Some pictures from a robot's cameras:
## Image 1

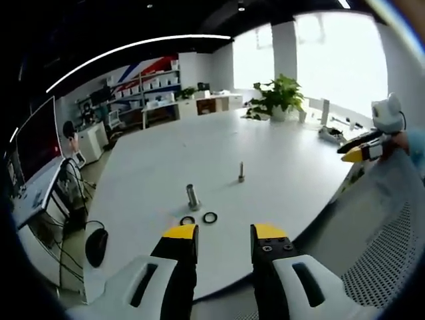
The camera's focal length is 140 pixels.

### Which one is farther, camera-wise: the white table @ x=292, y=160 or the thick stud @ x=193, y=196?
The white table

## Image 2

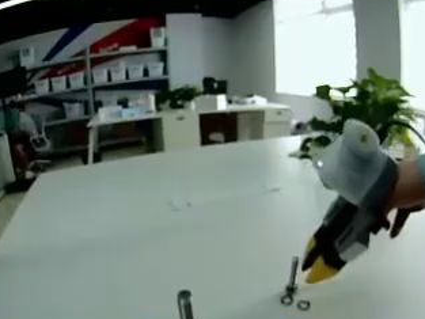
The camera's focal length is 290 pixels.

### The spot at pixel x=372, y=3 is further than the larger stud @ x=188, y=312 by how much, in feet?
6.8 ft

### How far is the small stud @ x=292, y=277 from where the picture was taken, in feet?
1.2 ft

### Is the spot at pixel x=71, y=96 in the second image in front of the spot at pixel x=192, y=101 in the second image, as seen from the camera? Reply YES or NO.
NO

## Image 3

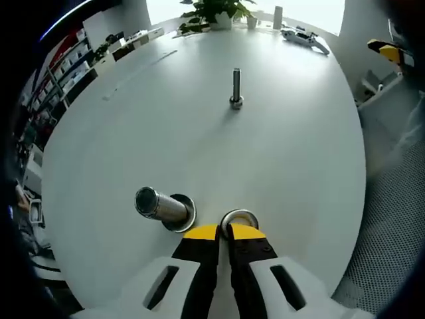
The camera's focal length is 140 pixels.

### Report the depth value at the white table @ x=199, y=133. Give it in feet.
0.6 ft

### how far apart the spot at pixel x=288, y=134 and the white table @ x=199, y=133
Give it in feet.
0.4 ft

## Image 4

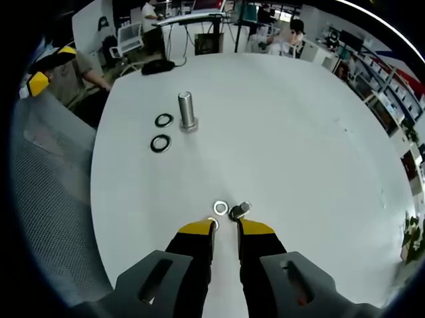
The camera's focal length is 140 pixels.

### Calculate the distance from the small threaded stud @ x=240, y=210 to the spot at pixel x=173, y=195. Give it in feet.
0.3 ft

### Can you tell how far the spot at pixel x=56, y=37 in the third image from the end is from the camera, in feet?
16.0 ft

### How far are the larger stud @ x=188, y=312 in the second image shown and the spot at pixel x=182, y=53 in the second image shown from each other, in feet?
19.0 ft

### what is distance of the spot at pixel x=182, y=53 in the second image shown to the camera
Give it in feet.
18.2 ft

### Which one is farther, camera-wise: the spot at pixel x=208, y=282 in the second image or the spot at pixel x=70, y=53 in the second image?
The spot at pixel x=70, y=53 in the second image

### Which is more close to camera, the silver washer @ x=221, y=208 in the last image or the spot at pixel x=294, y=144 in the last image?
The silver washer @ x=221, y=208 in the last image

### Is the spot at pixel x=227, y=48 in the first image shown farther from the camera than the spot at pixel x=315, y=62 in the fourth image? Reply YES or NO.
YES

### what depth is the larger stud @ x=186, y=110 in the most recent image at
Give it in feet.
0.6 ft

